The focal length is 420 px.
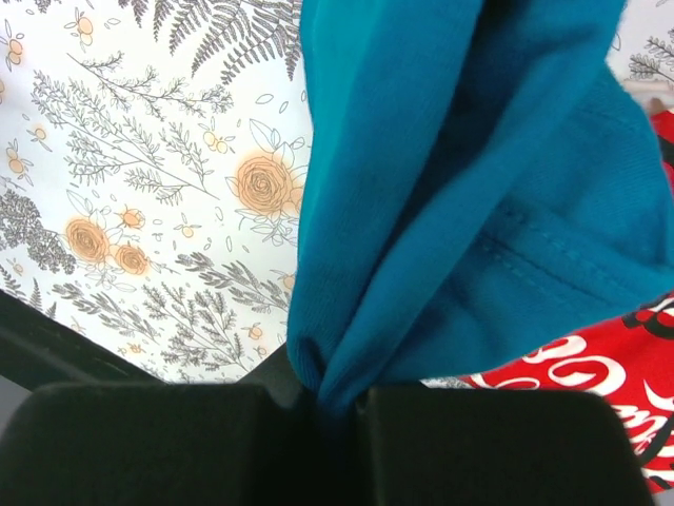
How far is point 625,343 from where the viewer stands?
0.252 metres

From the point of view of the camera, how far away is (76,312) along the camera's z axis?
1.265ft

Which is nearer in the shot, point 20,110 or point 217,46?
point 217,46

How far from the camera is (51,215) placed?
34.2 cm

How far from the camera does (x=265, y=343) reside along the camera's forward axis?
0.352m

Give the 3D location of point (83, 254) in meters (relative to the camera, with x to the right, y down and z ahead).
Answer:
(-0.218, -0.003, 0.353)

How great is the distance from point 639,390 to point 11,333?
0.552 m

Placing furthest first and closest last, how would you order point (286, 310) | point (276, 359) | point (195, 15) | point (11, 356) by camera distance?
point (11, 356) > point (286, 310) > point (195, 15) > point (276, 359)

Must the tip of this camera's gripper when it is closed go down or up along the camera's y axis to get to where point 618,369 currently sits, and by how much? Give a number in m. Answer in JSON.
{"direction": "down", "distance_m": 0.052}

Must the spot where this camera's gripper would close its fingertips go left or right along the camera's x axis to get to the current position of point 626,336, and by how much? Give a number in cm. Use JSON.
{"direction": "right", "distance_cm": 17.8}

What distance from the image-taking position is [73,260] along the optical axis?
359 millimetres

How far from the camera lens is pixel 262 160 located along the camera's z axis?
0.928ft

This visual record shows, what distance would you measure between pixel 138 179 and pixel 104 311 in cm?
14.2

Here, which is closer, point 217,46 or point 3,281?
point 217,46

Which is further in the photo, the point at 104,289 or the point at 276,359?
the point at 104,289

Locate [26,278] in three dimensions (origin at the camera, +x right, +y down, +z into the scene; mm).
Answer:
(-289, 20, 380)

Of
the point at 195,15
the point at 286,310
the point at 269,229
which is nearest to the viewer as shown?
the point at 195,15

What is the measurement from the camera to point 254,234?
0.309 meters

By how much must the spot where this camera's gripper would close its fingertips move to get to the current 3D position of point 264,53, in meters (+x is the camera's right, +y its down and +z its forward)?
(-0.043, -0.145, 0.103)

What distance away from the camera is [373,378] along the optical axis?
0.269 feet

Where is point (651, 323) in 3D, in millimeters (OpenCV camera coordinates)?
(189, 39, 246)

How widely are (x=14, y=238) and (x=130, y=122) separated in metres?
0.175

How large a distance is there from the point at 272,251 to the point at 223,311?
0.252 ft

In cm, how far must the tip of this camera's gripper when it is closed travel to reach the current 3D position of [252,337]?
22.1

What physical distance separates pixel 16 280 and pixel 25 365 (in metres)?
0.111

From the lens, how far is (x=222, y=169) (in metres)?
0.292

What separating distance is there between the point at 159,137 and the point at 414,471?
30.9 centimetres
